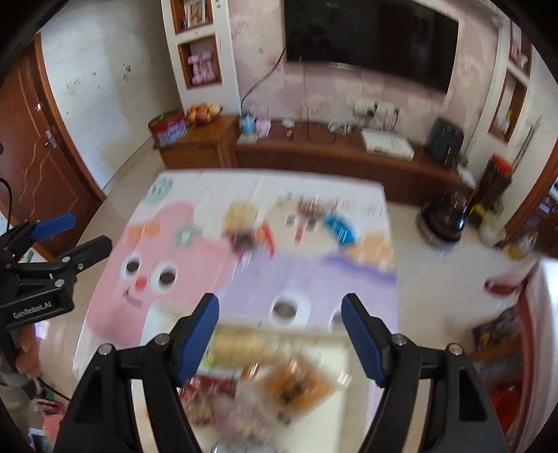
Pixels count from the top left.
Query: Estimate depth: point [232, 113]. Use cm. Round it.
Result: 128
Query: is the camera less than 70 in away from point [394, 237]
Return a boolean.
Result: true
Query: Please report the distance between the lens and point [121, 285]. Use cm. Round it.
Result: 38
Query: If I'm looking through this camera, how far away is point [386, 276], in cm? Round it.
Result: 36
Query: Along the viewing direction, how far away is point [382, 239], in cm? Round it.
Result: 41
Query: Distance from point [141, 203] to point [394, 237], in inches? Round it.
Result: 52
